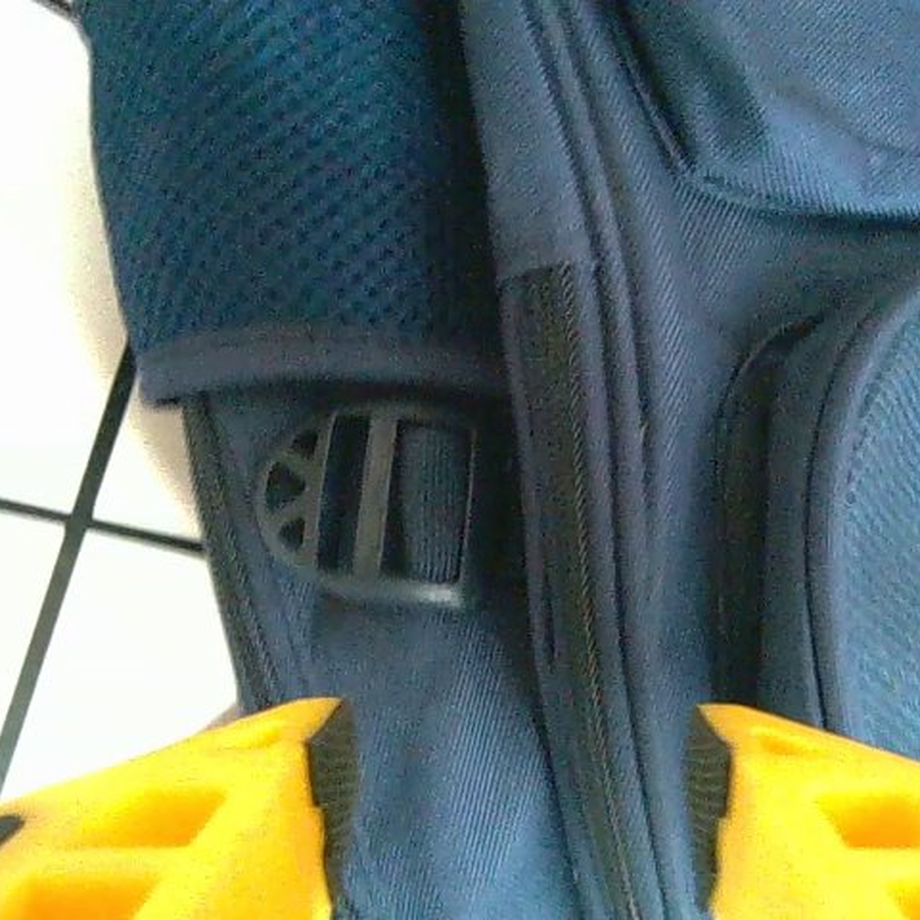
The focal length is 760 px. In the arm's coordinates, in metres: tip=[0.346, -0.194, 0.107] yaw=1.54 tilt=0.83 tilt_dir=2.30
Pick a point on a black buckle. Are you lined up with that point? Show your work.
Black buckle: at (368, 564)
Where the gripper would land if lowered vertically: (368, 684)
Offset right in the image ≈ -0.007 m
Offset up in the image ≈ 0.020 m
Image right, in the arm's axes = (cos(yaw), sin(yaw)) = (cos(1.54), sin(1.54)) = (0.031, 1.000)
Image up, in the arm's axes = (-sin(yaw), cos(yaw)) = (-1.000, 0.031)
Move = offset right × image right + offset up × image up = -0.007 × (0.031, 1.000) + 0.020 × (-1.000, 0.031) = (-0.020, -0.006) m
New position = tip + move = (0.346, -0.194) + (-0.020, -0.006) = (0.326, -0.200) m
Distance to move = √((-0.020)² + (-0.006)²) = 0.021 m
Lined up (within 0.02 m)? 0.021 ≥ 0.02, so no
